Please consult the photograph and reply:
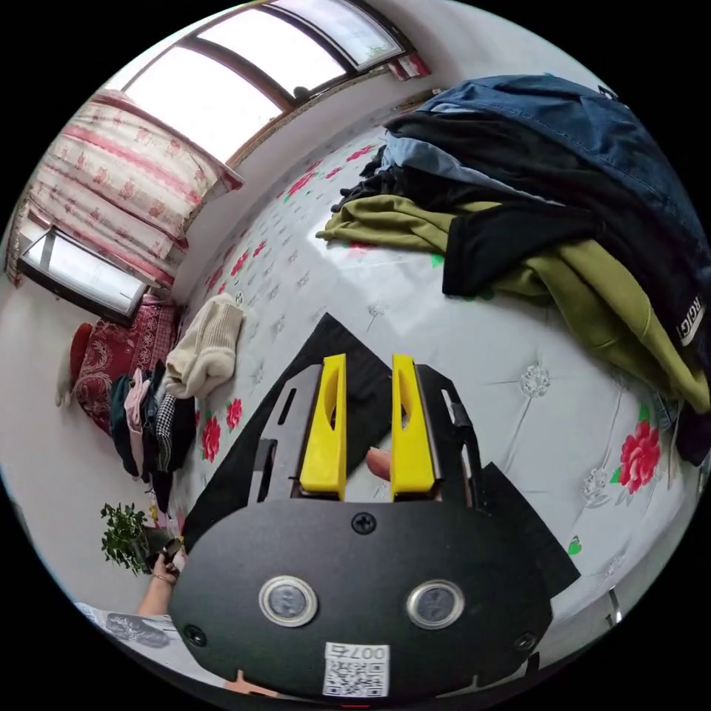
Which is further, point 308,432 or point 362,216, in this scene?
point 362,216

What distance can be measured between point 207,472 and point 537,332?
720mm

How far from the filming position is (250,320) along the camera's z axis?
0.497 meters

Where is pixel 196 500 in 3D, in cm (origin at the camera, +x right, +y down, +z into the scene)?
(-46.6, 40.3, 40.9)

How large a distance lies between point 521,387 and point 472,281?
125 millimetres

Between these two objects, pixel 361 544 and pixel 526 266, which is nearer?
pixel 361 544

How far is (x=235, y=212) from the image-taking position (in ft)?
3.273

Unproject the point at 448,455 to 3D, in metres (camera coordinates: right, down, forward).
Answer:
(0.032, 0.033, 0.064)

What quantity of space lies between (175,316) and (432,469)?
5.846 feet

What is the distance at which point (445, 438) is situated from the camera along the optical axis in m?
0.071

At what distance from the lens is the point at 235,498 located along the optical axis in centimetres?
32.4

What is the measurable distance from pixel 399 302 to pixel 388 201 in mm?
203

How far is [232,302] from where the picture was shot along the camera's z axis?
1.737 feet

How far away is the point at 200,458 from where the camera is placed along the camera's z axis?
1.512 feet

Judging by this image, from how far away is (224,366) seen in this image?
427mm

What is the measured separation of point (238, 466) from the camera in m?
0.343

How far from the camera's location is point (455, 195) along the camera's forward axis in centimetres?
20.8

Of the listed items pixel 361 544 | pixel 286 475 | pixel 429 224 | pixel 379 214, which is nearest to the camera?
pixel 361 544

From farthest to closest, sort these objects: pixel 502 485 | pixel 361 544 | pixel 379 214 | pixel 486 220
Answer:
1. pixel 379 214
2. pixel 486 220
3. pixel 502 485
4. pixel 361 544

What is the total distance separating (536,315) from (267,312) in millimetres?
500

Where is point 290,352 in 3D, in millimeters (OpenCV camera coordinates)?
(-119, -14, 357)

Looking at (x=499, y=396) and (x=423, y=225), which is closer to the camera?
(x=499, y=396)

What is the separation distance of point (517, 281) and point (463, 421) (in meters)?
0.175
